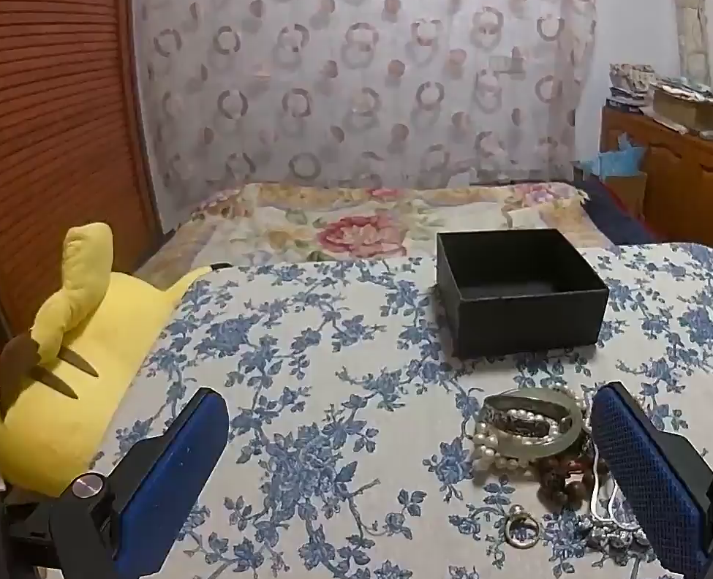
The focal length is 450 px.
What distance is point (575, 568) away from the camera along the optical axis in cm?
19.0

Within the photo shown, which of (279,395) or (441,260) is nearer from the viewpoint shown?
(279,395)

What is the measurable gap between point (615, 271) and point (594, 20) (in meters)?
2.101

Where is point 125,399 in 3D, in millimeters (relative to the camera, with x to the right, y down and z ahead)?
(-196, 94, 337)

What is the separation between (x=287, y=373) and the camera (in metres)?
0.360

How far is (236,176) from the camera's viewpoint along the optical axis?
2.211 m

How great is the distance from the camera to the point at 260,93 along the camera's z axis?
2007 millimetres

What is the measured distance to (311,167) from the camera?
7.221 feet

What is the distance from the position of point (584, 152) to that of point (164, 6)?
235.4 cm

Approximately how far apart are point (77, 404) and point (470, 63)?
2124 millimetres

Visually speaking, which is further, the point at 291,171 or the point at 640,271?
the point at 291,171

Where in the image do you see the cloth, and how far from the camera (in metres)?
[337,496], 0.256 metres

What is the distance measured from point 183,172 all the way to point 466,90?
1508mm

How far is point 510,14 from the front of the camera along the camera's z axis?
1801mm

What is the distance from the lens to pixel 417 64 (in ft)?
6.419

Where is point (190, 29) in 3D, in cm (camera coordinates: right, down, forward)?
(-85.0, -123.9, 182.8)

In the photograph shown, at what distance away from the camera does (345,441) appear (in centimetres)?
29.4

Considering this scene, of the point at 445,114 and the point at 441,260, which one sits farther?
the point at 445,114
